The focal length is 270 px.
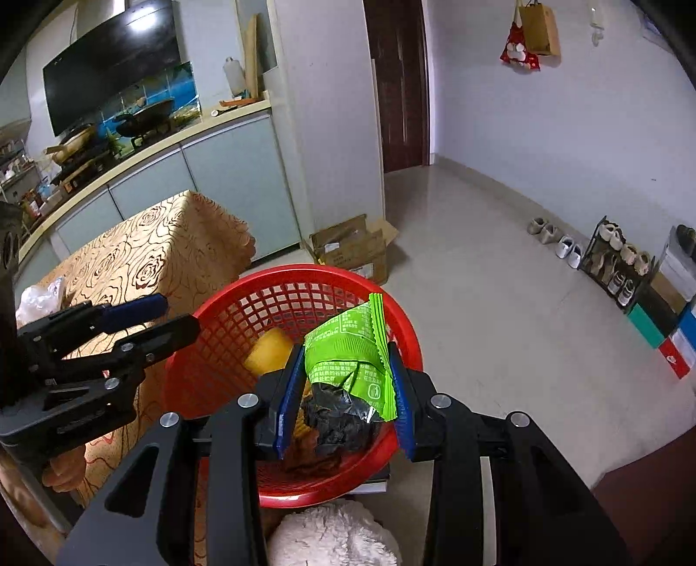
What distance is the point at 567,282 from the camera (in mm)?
997

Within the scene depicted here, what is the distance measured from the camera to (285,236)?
1287mm

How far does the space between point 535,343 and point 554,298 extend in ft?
0.991

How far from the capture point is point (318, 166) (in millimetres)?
857

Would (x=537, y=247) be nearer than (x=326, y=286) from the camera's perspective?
No

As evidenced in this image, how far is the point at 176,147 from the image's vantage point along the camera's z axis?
0.780 m

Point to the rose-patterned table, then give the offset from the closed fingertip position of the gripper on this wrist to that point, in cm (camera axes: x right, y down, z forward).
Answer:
[174, 244], offset (-24.9, -9.7, 20.0)

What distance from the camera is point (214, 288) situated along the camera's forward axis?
0.443m

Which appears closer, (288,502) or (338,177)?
(288,502)

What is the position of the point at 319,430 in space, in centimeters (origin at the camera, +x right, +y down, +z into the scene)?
(-2.6, 14.0, 23.4)

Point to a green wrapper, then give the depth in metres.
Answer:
(348, 357), 0.097 metres

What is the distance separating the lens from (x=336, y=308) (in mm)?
262

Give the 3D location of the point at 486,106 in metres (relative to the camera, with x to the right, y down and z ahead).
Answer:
(0.948, -1.212, 1.324)

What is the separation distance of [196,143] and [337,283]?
0.973m

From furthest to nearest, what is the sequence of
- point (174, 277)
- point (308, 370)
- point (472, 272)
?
point (472, 272)
point (174, 277)
point (308, 370)

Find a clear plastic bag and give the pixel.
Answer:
(39, 300)

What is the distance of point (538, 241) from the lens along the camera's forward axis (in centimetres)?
122.9

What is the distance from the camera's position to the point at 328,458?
22.8 centimetres

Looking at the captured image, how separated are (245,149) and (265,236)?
0.435 metres

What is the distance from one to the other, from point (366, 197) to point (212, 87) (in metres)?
1.110
